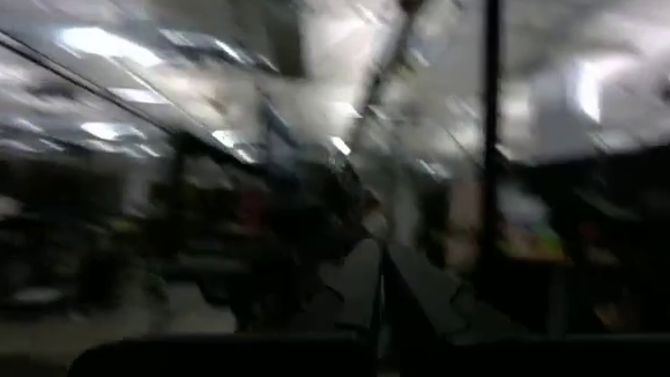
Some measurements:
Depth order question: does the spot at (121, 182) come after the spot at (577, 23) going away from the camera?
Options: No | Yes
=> Yes
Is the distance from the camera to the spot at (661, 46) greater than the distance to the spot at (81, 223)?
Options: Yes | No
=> No
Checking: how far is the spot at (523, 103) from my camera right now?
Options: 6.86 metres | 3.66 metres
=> 3.66 metres
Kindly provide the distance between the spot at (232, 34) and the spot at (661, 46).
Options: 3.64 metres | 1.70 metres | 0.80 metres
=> 3.64 metres
